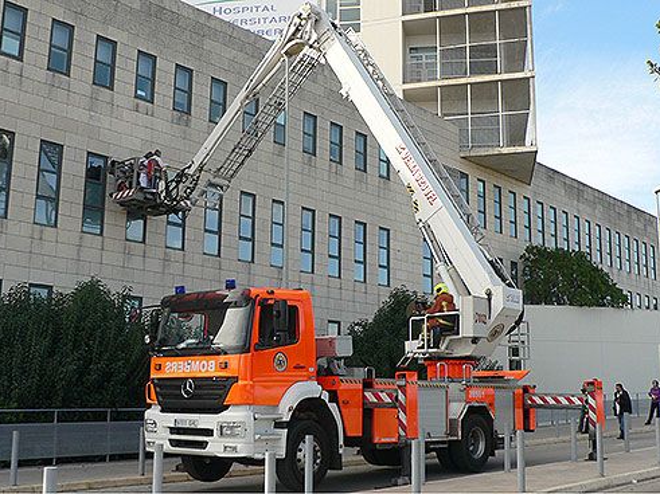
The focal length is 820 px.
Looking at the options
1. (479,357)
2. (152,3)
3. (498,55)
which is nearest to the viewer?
(479,357)

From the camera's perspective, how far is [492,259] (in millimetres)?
17587

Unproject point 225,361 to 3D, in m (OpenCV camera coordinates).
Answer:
(-1.61, 1.77, 12.66)

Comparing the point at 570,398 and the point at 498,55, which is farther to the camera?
the point at 498,55

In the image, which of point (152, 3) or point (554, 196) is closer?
point (152, 3)

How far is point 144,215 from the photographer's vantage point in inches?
933

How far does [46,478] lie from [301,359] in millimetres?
5929

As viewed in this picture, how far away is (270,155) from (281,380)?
1644cm

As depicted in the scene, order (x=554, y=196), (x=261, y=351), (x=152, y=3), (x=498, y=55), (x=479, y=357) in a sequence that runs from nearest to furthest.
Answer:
(x=261, y=351) < (x=479, y=357) < (x=152, y=3) < (x=498, y=55) < (x=554, y=196)

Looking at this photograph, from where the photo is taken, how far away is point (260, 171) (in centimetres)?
2793

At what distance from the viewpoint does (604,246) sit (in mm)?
51354

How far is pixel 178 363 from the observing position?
13.2 metres

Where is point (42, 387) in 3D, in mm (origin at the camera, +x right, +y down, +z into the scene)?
(-6302, 3077, 18000)

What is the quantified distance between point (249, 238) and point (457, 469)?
42.6 feet

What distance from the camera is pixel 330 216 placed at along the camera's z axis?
99.9 ft

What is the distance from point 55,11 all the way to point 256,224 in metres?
9.16

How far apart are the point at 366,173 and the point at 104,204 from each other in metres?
12.6

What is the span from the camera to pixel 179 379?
13.2 m

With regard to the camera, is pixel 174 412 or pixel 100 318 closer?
pixel 174 412

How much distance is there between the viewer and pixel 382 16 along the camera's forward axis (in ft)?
133

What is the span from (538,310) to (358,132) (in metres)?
12.0

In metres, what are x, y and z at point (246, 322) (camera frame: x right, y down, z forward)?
(-1.30, 1.19, 12.86)

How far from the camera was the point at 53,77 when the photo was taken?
22.0 m
